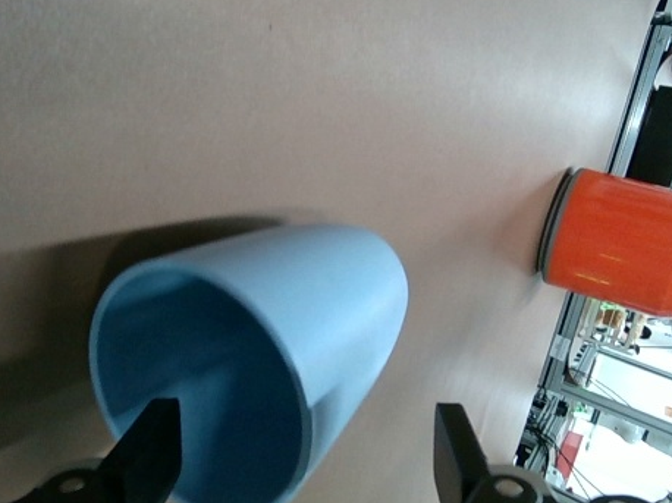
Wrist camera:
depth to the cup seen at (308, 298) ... 15.3 centimetres.
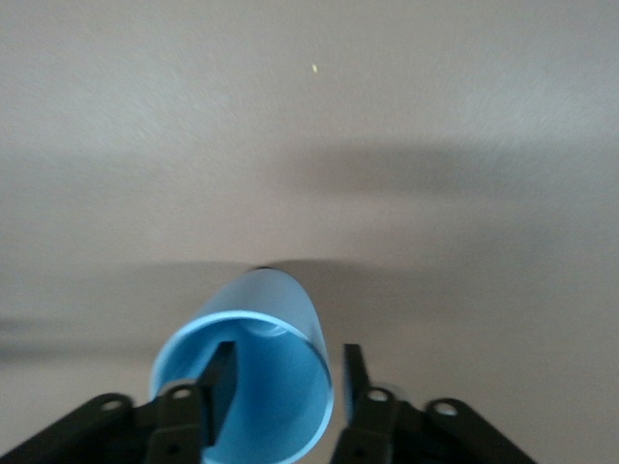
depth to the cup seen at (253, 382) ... 21.6 centimetres.
